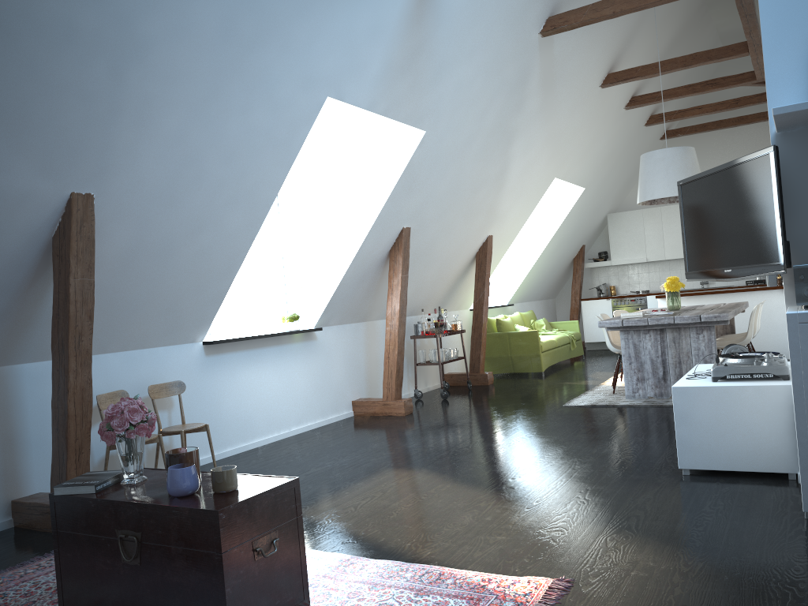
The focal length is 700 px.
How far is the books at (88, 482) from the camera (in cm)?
282.7
